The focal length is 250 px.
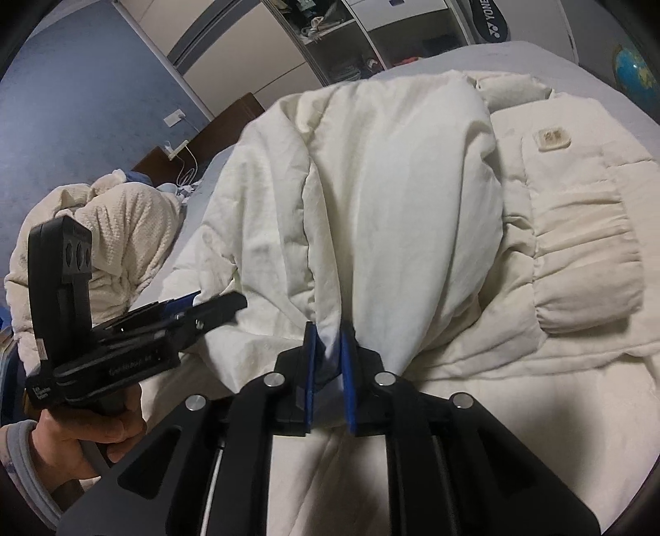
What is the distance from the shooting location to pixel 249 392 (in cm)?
6.9

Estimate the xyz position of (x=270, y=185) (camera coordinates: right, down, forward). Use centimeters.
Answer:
(-3.4, -4.8, 13.9)

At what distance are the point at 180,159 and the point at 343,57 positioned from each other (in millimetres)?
1275

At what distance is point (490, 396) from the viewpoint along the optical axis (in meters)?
0.09

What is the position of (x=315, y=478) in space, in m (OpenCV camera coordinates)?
(-0.007, 0.110, 0.100)

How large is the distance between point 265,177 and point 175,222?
746 millimetres

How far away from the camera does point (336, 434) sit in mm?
113

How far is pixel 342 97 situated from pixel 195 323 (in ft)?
0.63

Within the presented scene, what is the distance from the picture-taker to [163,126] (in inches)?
49.26

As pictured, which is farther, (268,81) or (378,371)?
(268,81)

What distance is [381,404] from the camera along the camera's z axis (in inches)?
2.75

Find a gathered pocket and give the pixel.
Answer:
(586, 263)

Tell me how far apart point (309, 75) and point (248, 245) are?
1.50 meters

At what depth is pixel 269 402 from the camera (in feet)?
0.22

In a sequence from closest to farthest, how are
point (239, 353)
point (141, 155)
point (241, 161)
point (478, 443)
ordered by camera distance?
point (478, 443) < point (239, 353) < point (241, 161) < point (141, 155)

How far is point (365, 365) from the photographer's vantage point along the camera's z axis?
8.8 centimetres

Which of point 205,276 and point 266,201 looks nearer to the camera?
point 266,201

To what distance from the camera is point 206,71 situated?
1209 millimetres
